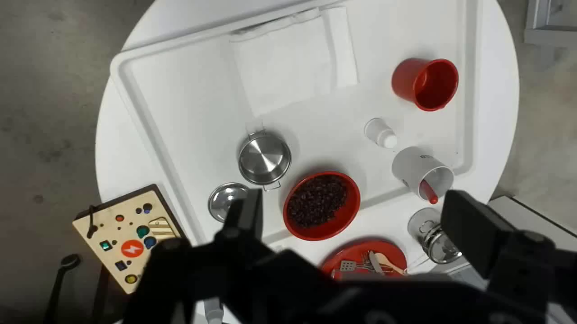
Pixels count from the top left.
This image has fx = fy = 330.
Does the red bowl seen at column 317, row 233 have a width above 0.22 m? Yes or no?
no
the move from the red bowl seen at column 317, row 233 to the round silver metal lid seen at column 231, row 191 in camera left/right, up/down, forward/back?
left by 0.174 m; up by 0.094 m; back by 0.056 m
